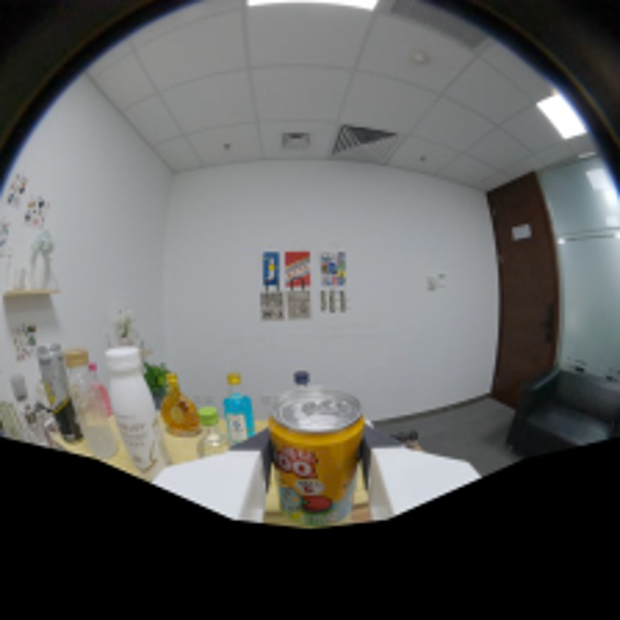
plain white back wall in view = Yes
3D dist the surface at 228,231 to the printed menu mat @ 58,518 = Can't see any printed menu mat
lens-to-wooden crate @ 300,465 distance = Wooden crate not found
amber bottle pixel = 178,408
the surface at 214,339–the surface at 339,197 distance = 164 cm
range to the surface at 347,413 = 11 cm
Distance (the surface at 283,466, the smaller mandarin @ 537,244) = No smaller mandarin visible
